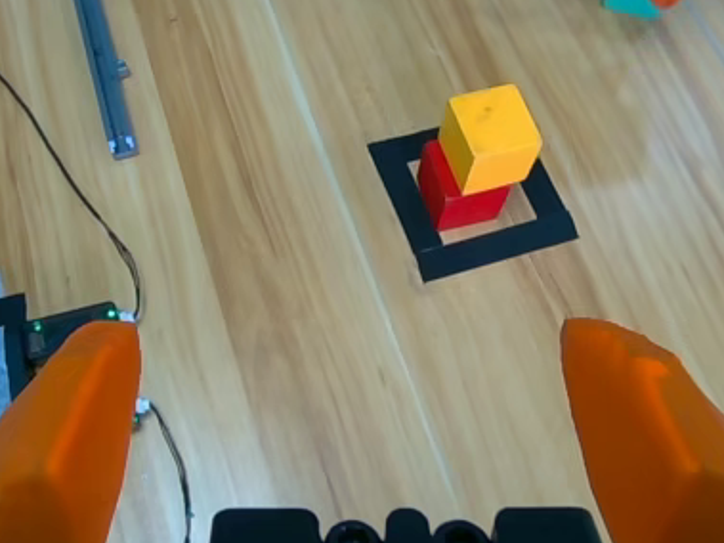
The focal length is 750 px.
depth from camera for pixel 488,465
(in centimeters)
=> approximately 40.9 centimeters
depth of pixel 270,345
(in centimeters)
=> approximately 42.9 centimeters
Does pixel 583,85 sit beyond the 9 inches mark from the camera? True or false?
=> true
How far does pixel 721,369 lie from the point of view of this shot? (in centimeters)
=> approximately 43.9 centimeters
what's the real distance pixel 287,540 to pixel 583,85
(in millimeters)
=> approximately 491 millimeters
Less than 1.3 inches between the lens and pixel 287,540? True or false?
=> false
